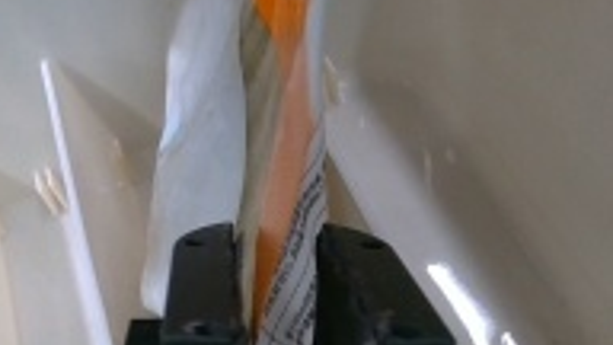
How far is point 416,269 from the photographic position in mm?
208

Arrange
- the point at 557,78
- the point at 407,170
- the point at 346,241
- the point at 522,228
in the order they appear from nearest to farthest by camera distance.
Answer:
1. the point at 346,241
2. the point at 557,78
3. the point at 522,228
4. the point at 407,170

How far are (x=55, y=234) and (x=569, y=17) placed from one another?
0.164 metres

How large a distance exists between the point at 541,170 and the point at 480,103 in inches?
1.19

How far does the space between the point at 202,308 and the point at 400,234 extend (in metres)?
0.142

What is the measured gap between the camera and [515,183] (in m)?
0.208

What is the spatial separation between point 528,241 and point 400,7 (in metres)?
0.081

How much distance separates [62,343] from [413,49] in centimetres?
14.4

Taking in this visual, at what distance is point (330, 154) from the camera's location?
0.235 meters

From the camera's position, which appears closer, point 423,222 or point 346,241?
point 346,241

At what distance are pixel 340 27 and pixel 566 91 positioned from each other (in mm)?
87

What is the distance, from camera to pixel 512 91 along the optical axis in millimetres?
197

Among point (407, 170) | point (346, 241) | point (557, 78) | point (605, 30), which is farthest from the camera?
point (407, 170)

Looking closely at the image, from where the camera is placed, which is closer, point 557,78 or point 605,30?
point 605,30

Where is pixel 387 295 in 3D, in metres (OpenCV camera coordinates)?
(0.009, 0.015, 0.083)

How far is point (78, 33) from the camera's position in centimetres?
19.3

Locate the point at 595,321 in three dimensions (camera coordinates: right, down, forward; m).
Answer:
(0.071, 0.037, 0.182)

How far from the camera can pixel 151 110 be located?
222 millimetres

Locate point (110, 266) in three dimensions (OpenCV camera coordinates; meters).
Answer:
(-0.046, 0.022, 0.158)

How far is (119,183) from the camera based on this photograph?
201 mm

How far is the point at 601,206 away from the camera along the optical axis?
6.79 inches

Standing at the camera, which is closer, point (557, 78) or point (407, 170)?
point (557, 78)

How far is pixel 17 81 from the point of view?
19.6 cm
